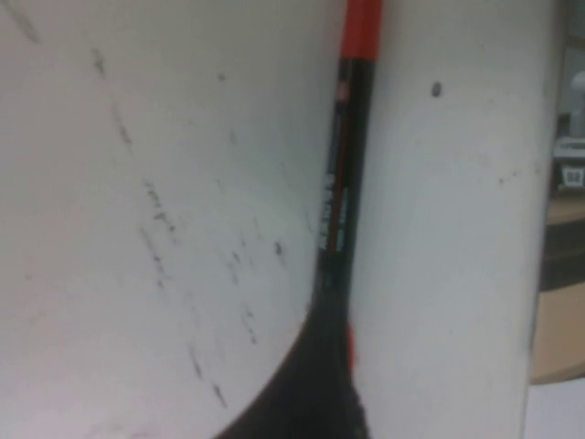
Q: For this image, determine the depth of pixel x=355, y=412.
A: 6.8 cm
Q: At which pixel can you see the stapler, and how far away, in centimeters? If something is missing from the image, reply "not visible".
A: not visible
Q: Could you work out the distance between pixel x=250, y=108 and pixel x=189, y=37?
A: 2.1 cm
